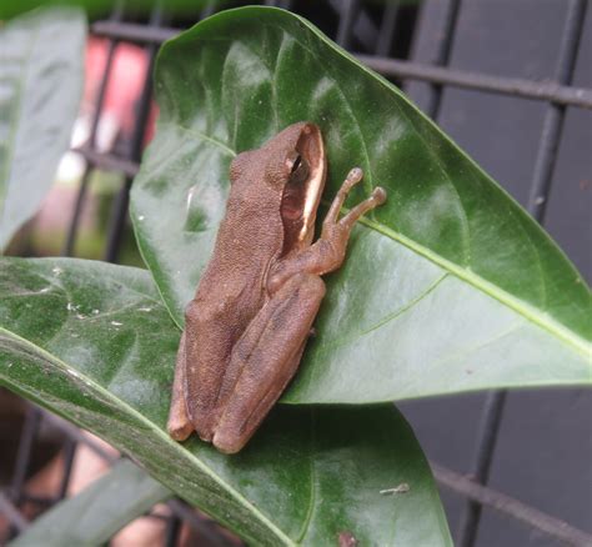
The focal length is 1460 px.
**Question:** For my lab report, what is the width of the brown frog at 260,287?
**Answer:** 1.9 cm

**Question:** Guess the length of the brown frog at 260,287.
A. 9.5 cm B. 5.4 cm C. 16.7 cm D. 3.1 cm
**Answer:** B

